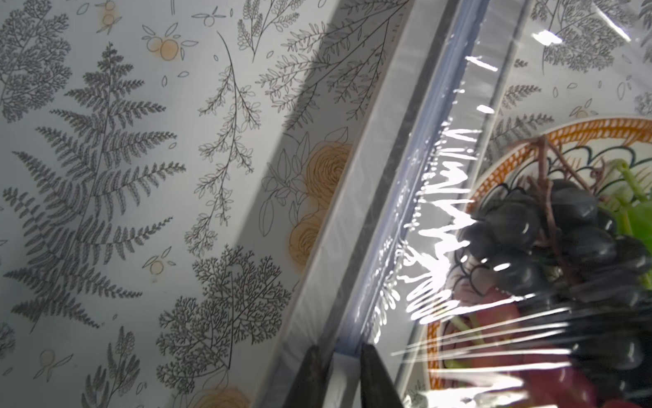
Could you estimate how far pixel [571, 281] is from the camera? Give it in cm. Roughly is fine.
It's 12 centimeters away.
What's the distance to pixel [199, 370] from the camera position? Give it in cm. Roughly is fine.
Estimated at 16 centimeters.
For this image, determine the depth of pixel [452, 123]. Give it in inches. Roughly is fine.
Around 4 inches.
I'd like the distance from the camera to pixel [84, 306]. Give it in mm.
Roughly 167 millimeters.
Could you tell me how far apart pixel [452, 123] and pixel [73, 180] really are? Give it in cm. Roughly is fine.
They're about 21 centimeters apart.
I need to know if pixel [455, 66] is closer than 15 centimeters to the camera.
yep
